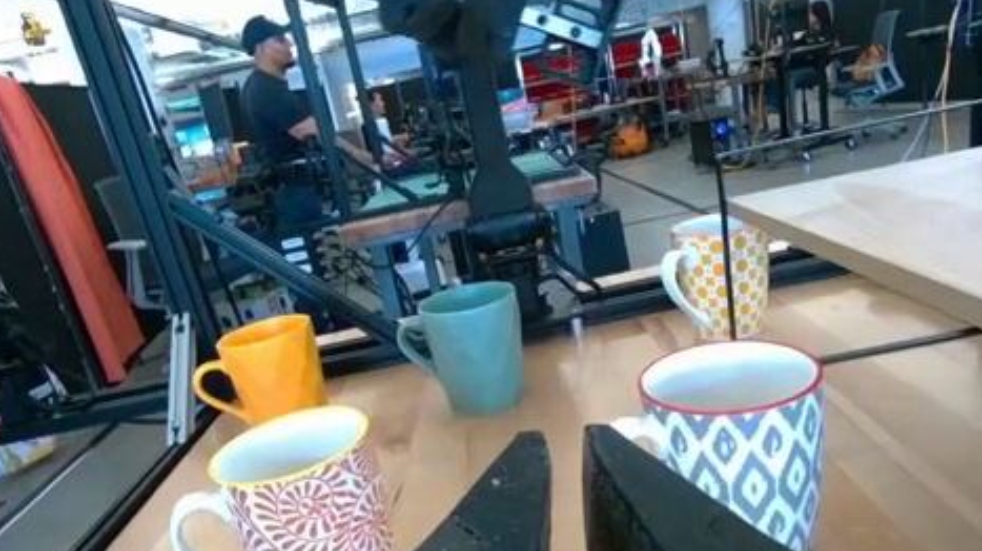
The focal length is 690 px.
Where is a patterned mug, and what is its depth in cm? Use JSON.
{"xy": [692, 263], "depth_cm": 59.6}
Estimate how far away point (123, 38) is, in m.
0.678
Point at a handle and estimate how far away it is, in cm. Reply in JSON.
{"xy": [202, 501], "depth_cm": 34.2}
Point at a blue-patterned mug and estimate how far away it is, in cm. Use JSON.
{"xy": [711, 415], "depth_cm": 28.8}
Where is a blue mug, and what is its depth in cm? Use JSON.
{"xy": [469, 327], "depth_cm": 56.8}
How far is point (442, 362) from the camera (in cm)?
59.7
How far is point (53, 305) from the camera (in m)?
3.547
